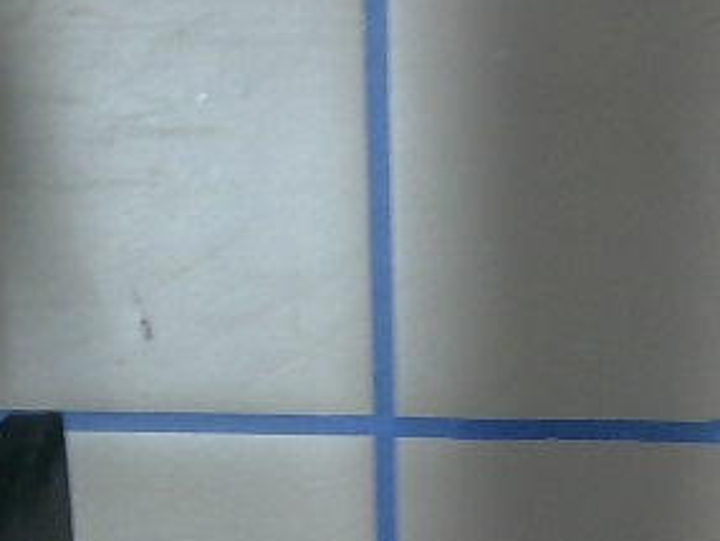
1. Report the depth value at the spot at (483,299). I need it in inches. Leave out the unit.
18.9
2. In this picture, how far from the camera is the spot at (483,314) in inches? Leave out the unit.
19.0
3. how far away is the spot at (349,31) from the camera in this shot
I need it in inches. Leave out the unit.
17.5
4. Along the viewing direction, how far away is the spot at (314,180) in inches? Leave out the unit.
18.4
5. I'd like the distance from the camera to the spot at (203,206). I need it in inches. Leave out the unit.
18.7
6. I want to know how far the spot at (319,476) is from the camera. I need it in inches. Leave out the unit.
20.3
